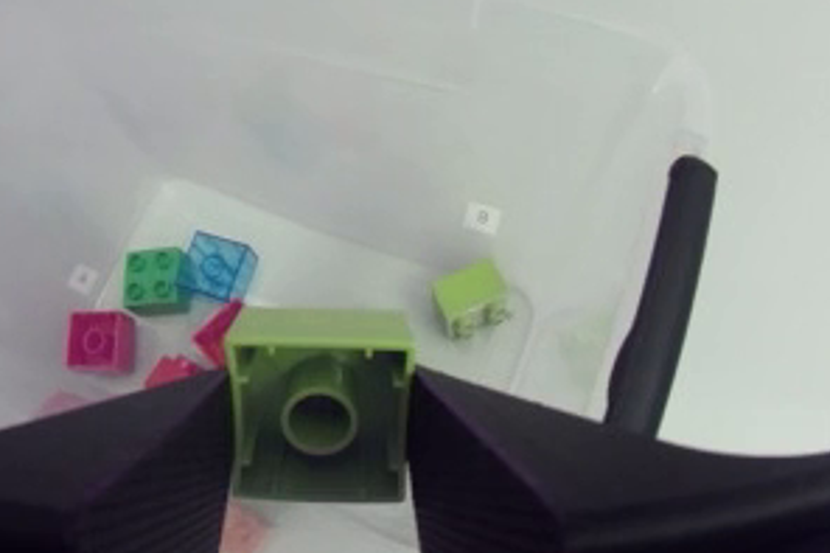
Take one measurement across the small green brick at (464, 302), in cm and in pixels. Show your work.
Actual size ≈ 3.3 cm
Endpoints: (441, 314), (506, 281)
Size in pixels = √((506 - 441)² + (314 - 281)²) = 73 px
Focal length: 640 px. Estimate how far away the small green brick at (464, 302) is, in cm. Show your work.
Distance = focal length · actual size / size in pixels = 640 · 3.3 / 73 = 28.9 cm
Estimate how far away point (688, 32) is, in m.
0.352
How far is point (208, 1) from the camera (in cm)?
22.2
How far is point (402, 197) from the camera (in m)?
0.281
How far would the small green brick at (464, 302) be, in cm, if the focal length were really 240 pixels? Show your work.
Distance = focal length · actual size / size in pixels = 240 · 3.3 / 73 = 10.8 cm
